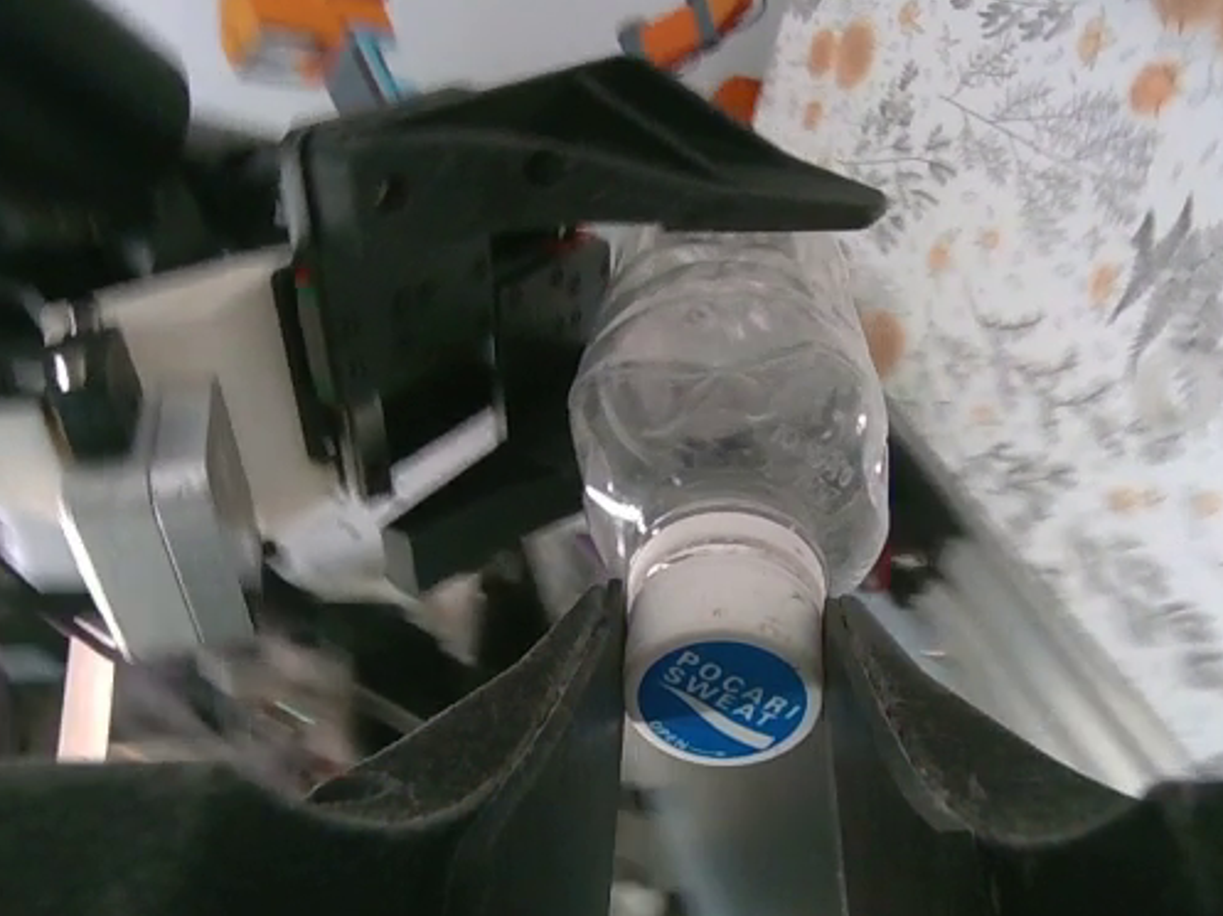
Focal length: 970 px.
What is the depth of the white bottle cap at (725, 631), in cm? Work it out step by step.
Real size ~ 3.8 cm
Edges: (721, 764), (729, 513)
Size in pixels = sqrt((729 - 721)**2 + (764 - 513)**2) = 251 px
Distance = focal length * real size / size in pixels = 970 * 3.8 / 251 = 14.7 cm
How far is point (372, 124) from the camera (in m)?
0.18
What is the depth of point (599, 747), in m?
0.11
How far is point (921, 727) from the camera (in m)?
0.09
